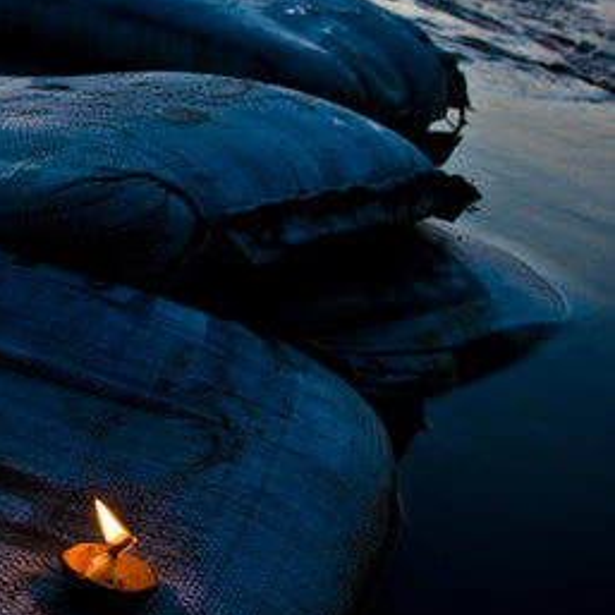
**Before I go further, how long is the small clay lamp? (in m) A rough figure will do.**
approx. 0.07m

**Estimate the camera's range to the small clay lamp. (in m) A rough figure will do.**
approx. 0.92m

